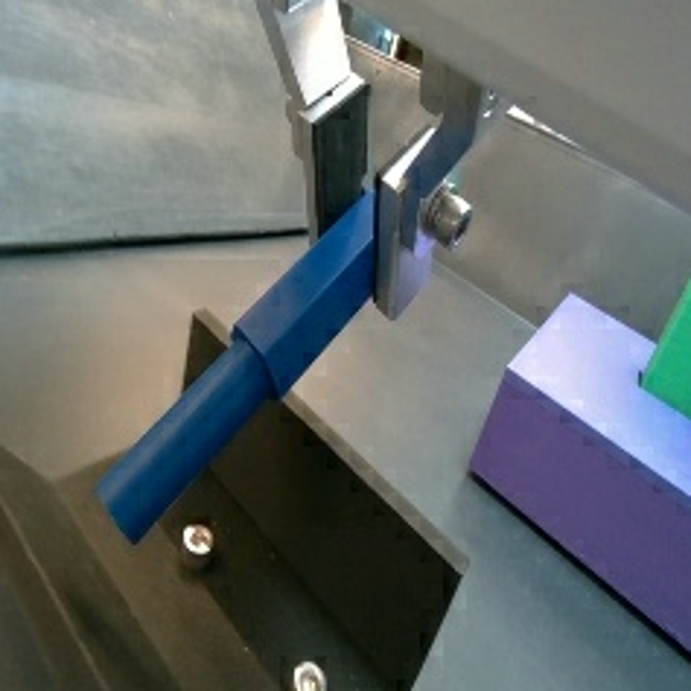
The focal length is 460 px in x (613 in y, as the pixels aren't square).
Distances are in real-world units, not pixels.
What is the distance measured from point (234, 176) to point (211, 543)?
0.984ft

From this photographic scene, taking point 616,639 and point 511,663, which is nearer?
point 511,663

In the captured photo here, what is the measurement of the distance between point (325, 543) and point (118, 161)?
0.868 feet

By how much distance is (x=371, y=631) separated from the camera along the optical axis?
144mm

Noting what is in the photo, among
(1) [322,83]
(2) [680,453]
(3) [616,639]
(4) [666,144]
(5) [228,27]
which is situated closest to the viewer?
(4) [666,144]

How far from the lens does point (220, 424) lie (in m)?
0.115

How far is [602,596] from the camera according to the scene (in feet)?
0.725

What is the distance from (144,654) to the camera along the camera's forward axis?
116 millimetres

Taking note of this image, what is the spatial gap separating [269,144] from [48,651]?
404mm

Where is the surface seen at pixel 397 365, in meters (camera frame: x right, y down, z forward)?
(0.037, 0.011, 0.325)

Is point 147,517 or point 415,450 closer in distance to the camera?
point 147,517

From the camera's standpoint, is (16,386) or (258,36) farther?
(258,36)

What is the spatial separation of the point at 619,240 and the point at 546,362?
281 mm

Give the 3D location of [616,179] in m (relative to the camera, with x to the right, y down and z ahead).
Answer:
(0.279, -0.129, 0.469)

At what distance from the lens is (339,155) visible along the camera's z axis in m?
0.140

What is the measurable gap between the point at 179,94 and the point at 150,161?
6.3cm

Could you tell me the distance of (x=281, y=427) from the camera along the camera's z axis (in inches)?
6.13

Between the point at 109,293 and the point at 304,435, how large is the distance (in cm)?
17.4

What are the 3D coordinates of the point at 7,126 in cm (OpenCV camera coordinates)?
(-19.7, -9.6, 26.2)

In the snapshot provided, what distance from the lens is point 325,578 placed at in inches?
6.02

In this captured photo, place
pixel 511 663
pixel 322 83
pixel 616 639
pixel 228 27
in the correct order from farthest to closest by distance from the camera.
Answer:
pixel 228 27, pixel 616 639, pixel 511 663, pixel 322 83

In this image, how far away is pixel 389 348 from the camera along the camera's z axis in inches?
13.48

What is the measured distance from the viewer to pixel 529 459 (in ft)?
0.768
